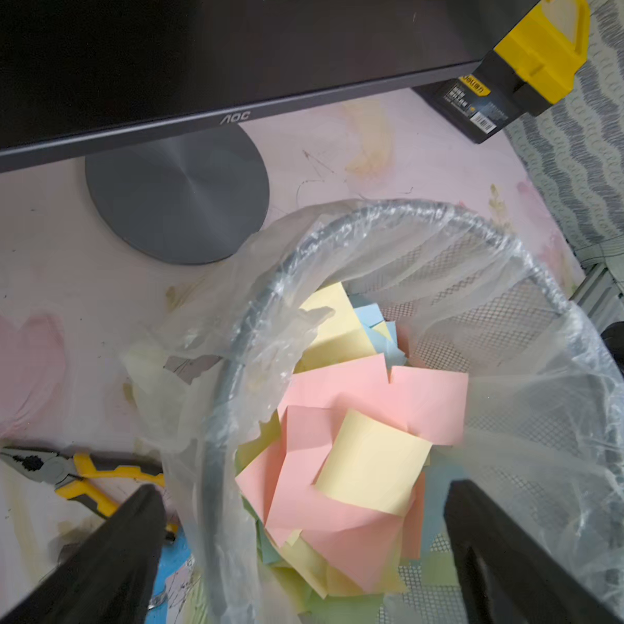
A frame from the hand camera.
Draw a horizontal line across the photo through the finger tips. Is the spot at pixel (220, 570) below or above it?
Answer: below
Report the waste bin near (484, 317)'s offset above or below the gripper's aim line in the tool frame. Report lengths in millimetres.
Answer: down by 26 mm
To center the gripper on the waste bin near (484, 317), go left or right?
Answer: right
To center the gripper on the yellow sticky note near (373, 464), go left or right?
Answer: right
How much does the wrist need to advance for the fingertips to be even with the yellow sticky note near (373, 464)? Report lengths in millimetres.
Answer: 96 mm
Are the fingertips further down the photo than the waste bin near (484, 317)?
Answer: yes
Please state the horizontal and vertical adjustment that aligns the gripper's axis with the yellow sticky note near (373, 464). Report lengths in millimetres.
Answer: right by 43 mm; down by 100 mm
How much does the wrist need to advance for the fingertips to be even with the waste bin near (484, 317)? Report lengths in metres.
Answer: 0.145 m
